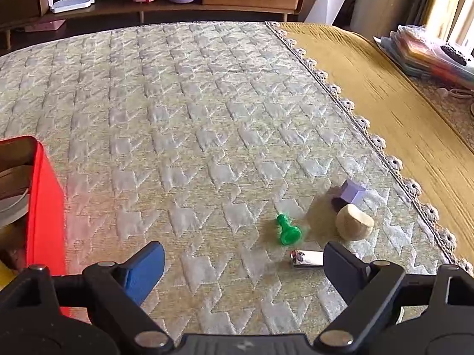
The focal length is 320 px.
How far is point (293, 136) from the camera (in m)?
0.330
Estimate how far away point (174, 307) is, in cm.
19.8
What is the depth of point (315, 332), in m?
0.197
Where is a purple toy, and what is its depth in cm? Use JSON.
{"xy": [352, 193], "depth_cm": 26.6}
